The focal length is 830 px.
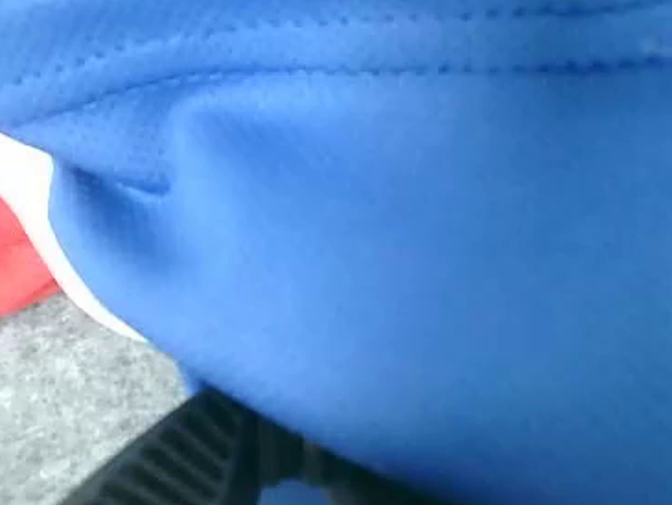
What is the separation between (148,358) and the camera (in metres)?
0.16

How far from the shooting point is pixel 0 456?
15.8 centimetres

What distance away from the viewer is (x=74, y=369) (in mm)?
162

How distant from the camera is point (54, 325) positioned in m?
0.17

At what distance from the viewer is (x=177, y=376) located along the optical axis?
0.536 feet
